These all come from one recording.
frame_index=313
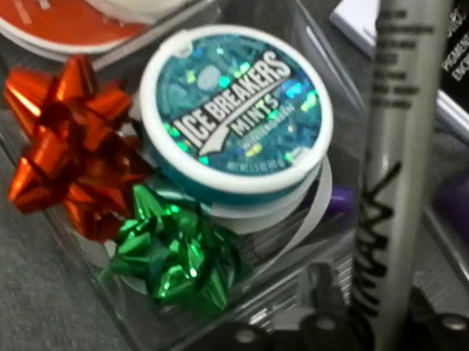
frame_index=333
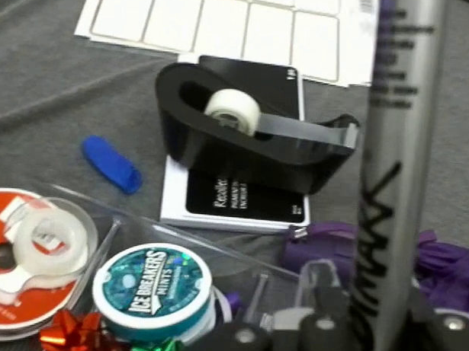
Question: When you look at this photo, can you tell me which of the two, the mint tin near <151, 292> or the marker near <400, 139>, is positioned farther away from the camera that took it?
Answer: I'd go with the mint tin.

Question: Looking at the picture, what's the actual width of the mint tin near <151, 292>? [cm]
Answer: Around 7.6 centimeters across.

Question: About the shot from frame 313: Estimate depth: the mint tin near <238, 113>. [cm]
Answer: Maybe 22.2 centimeters.

